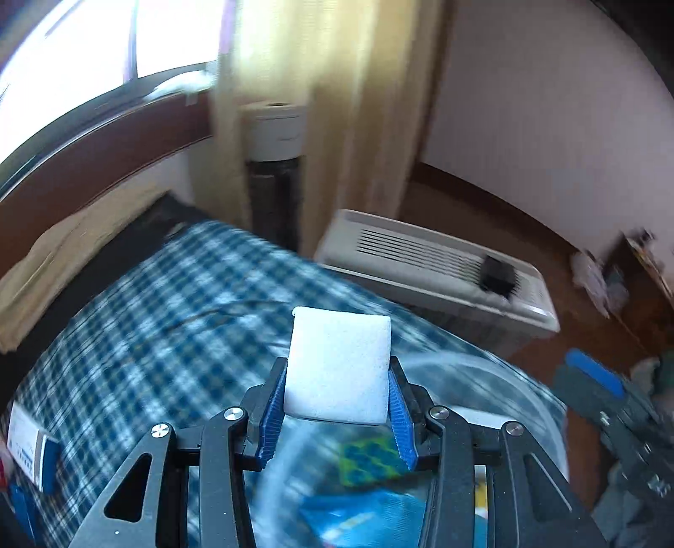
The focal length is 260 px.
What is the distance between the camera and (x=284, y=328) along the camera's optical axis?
21.2 cm

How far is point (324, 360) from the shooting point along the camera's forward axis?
0.343 feet

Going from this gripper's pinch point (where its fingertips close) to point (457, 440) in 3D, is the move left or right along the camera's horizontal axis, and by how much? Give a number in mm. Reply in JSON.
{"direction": "right", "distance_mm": 35}

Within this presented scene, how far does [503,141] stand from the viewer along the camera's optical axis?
1575mm

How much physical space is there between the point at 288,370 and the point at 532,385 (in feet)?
0.764

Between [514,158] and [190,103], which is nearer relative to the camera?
[190,103]

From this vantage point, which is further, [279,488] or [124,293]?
[124,293]

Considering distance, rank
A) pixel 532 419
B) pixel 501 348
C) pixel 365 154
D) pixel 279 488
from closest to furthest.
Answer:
pixel 279 488
pixel 532 419
pixel 501 348
pixel 365 154

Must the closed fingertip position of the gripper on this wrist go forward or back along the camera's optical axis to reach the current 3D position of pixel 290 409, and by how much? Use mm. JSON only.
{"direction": "back", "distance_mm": 32}

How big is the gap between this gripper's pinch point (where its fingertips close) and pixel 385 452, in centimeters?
7.4

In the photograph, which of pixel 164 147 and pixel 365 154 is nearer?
pixel 164 147

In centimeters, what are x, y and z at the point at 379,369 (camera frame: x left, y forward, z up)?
(-1.7, 10.5, -3.0)

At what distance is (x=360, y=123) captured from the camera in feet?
2.149

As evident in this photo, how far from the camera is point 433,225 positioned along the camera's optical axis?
5.648 ft

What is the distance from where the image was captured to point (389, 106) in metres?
0.684

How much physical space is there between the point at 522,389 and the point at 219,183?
53.7 centimetres

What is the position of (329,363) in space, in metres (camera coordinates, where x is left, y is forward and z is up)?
(0.004, 0.104, -0.028)

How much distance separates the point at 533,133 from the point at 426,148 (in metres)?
1.027

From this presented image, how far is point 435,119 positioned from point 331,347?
2.430 meters

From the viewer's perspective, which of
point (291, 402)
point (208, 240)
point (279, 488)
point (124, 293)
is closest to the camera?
point (291, 402)

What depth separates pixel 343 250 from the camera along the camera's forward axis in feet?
1.567

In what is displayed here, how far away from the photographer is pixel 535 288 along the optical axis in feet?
1.573

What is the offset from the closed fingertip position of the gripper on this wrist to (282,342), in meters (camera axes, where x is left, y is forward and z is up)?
(0.045, 0.072, -0.003)

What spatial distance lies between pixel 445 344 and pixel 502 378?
6.1 cm

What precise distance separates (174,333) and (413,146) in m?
1.151

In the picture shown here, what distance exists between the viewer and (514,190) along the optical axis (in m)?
1.797

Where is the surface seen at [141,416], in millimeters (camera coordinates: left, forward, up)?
(153, 143, -94)
